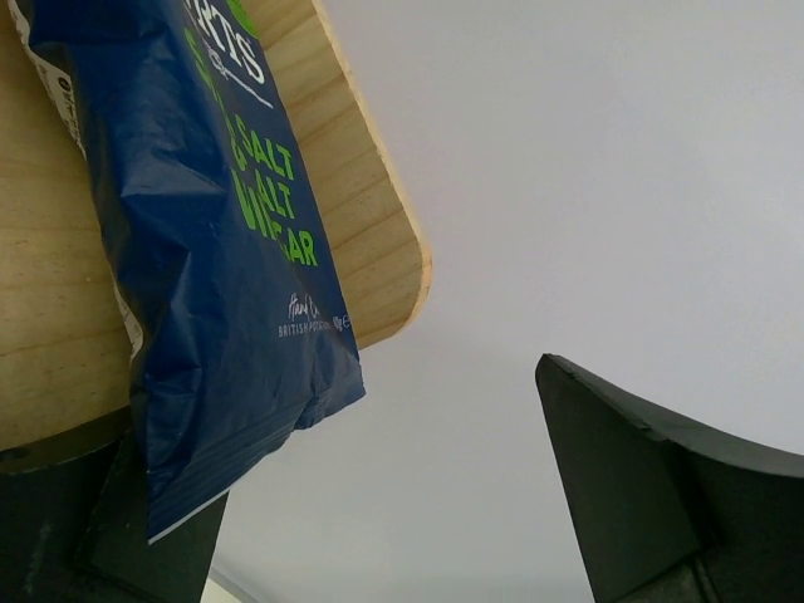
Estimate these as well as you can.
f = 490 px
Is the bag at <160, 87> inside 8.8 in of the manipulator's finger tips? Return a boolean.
True

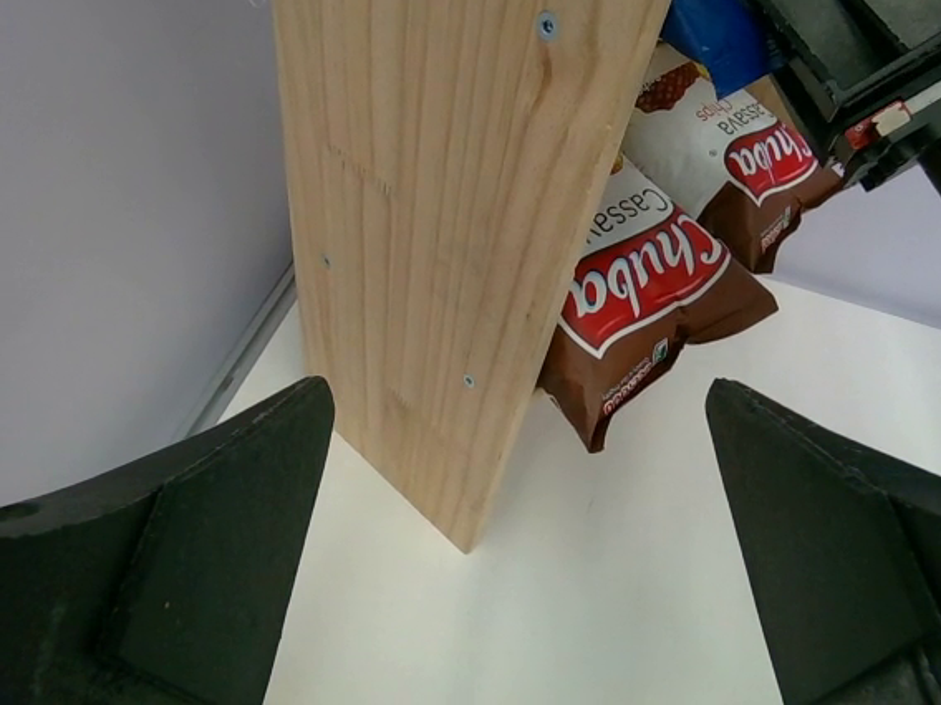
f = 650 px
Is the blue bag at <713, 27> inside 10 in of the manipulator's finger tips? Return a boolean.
True

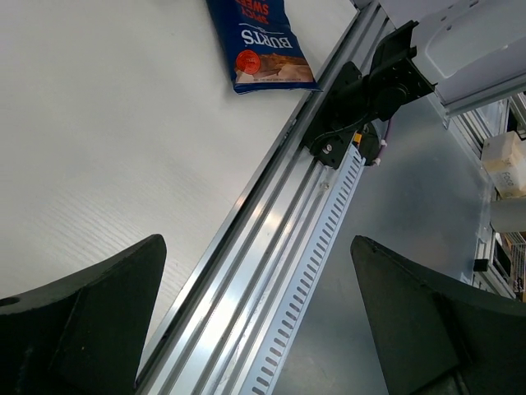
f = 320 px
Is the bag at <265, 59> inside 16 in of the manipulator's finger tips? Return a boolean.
True

